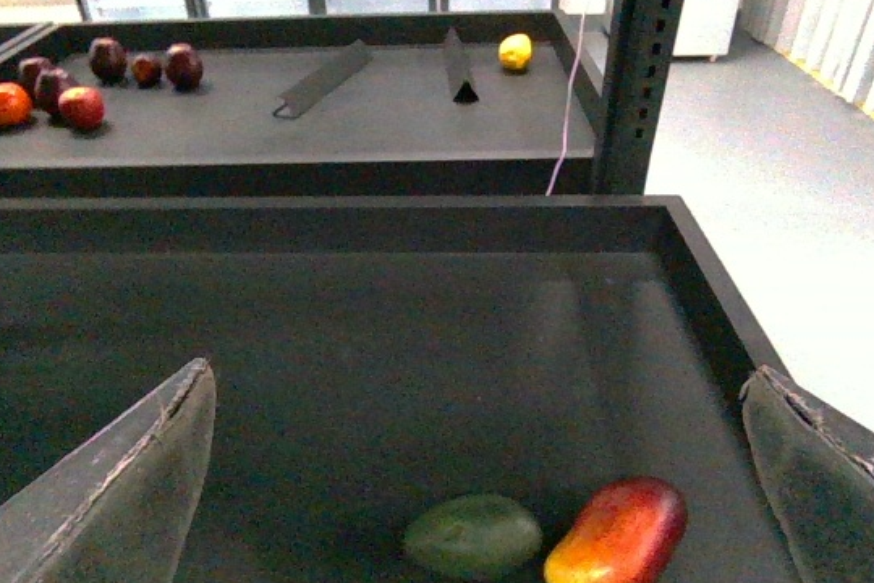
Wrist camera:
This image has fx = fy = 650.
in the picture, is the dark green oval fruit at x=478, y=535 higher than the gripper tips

no

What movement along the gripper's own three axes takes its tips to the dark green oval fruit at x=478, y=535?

2.8 centimeters to the right; 33.5 centimeters down; 21.3 centimeters forward

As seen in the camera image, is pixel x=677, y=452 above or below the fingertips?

below

